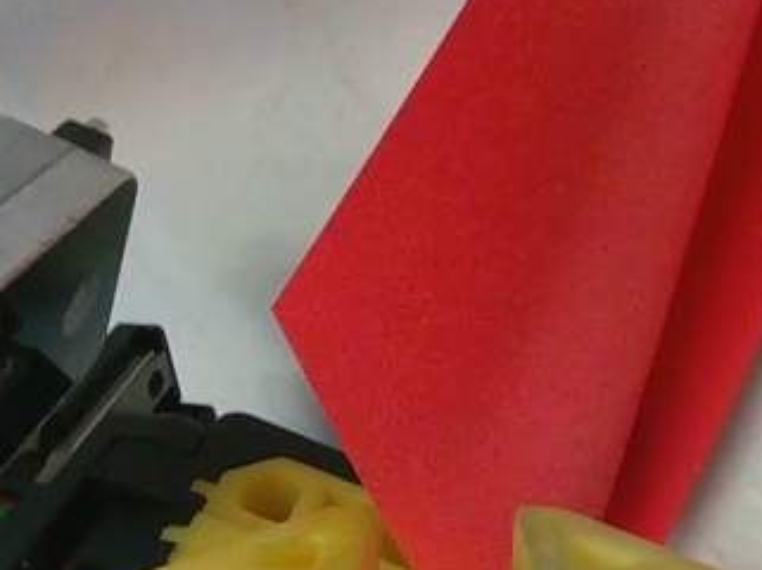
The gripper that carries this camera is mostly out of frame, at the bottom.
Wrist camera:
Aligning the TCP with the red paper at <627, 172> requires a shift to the right.
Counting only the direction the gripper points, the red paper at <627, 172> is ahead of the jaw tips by 38 millimeters.
